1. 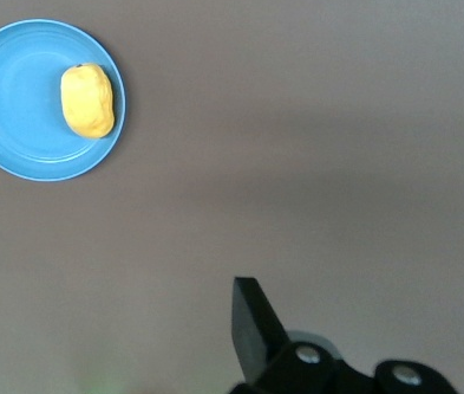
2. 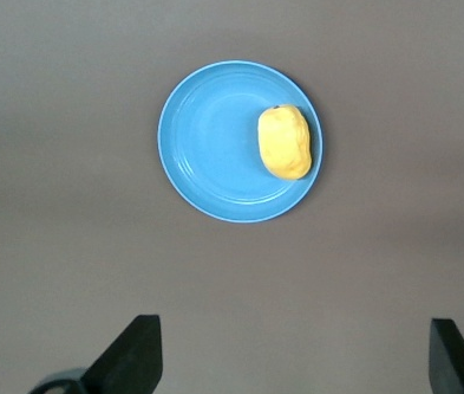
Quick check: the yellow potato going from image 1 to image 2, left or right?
right
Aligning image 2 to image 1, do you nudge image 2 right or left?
left
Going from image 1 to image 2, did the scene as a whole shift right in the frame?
yes
